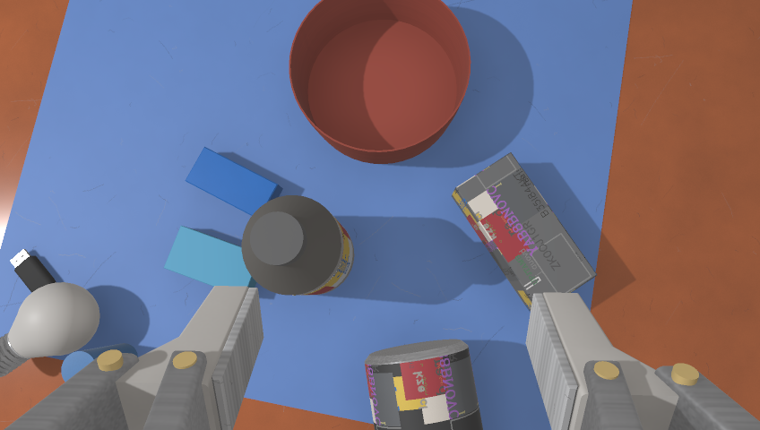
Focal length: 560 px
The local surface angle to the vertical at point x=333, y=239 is 35°.
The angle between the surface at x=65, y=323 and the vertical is 49°.
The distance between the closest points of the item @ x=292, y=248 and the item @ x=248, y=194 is 17mm.
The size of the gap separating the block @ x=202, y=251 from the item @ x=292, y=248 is 7mm.
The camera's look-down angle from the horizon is 82°.
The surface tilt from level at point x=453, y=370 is 36°.
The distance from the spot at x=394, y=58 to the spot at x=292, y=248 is 222mm.
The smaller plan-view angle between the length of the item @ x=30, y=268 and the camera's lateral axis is 48°.
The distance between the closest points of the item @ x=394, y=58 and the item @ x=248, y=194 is 50mm.
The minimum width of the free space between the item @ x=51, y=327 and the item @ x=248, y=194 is 111mm.
